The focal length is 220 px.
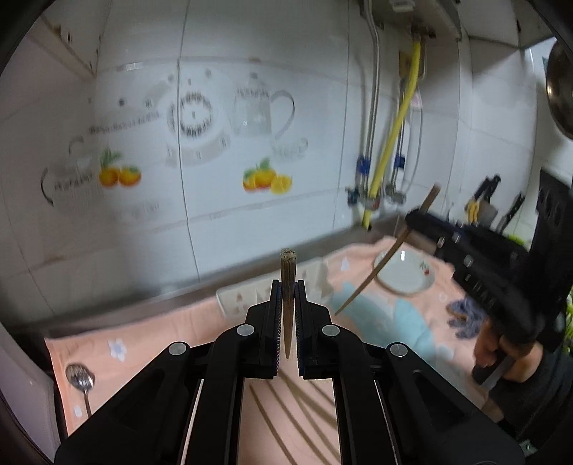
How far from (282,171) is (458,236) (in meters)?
0.31

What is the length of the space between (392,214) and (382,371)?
2.252 ft

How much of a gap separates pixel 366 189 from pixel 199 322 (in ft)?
1.49

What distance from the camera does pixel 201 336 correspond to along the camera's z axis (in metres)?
0.35

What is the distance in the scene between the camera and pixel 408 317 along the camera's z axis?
42.9 centimetres

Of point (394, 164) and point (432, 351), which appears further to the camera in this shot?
point (394, 164)

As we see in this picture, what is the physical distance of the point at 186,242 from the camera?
33.6cm

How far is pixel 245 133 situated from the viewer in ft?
1.04

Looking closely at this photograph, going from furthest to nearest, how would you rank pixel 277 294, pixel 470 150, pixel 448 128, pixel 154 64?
pixel 470 150, pixel 448 128, pixel 154 64, pixel 277 294

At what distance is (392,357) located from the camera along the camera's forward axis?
6.1cm

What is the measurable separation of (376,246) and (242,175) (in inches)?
17.20

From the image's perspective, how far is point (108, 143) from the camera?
0.20 m

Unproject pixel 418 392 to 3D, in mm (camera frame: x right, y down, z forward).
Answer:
(38, 48, 43)

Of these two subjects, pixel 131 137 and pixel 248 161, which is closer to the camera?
pixel 131 137

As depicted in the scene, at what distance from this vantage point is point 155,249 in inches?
12.05

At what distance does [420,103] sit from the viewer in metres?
0.47

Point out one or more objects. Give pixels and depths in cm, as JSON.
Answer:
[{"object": "tiled wall", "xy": [251, 54], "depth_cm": 25.5}, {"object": "peach towel", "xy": [150, 340], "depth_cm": 30.3}]

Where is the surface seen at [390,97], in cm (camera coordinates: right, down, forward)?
(27.1, -35.7, 46.2)
